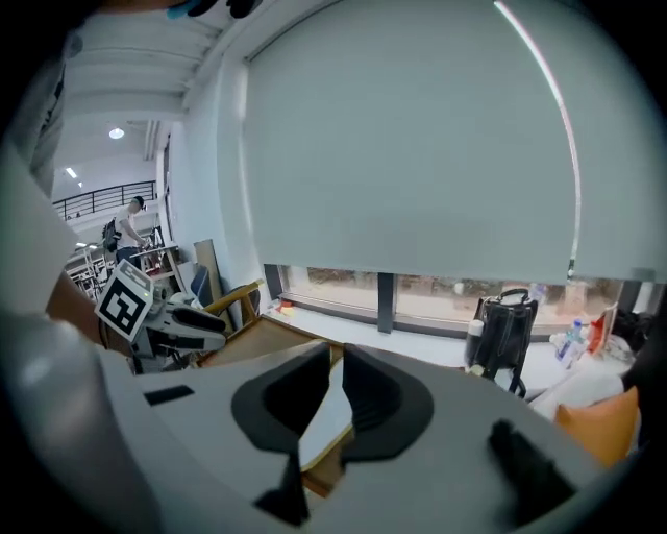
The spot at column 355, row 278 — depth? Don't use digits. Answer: forty-two inches
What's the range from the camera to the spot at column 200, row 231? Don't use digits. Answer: forty-eight inches
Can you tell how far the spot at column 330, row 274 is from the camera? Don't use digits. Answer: forty-seven inches
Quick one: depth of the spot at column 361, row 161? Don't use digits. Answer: twenty-three inches
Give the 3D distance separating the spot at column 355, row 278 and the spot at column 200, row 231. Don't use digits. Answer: fifty-nine inches
